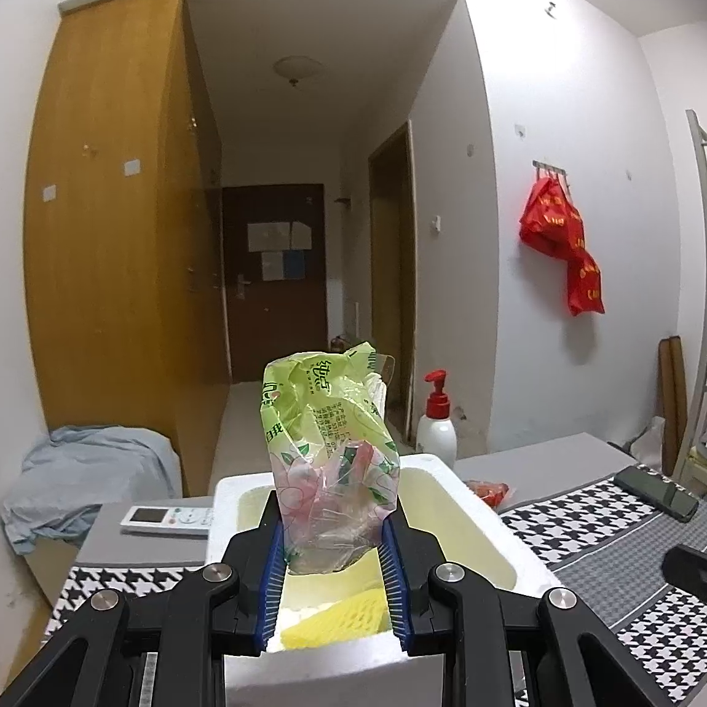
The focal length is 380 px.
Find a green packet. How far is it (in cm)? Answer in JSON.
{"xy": [330, 445], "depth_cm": 11.3}
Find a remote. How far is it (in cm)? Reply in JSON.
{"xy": [163, 519], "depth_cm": 45.2}
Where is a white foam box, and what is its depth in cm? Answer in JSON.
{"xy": [358, 703], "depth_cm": 12.6}
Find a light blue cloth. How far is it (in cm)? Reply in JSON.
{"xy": [81, 470], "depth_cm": 104.7}
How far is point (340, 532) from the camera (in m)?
0.10
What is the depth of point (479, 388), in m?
1.57
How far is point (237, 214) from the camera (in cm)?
340.1
